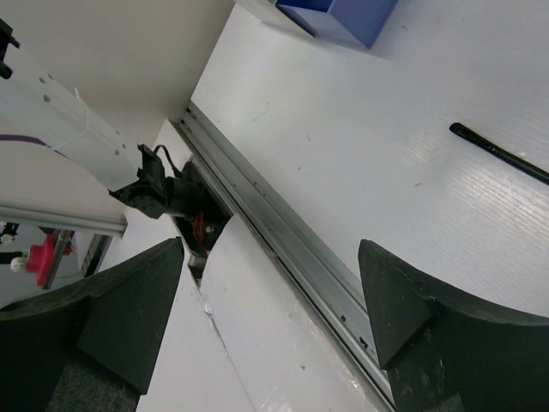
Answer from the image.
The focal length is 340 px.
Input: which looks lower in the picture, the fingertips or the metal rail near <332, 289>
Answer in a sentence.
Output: The metal rail near <332, 289> is lower in the picture.
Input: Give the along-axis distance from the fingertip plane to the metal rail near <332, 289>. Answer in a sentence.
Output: The fingertips would come level with the metal rail near <332, 289> after a forward move of 8 centimeters.
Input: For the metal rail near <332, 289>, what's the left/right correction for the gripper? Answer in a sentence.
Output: To be in line with the metal rail near <332, 289>, the fingertips should slide 6 centimeters right.
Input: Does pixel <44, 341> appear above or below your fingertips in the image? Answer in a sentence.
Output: Pixel <44, 341> appears below the fingertips in the image.
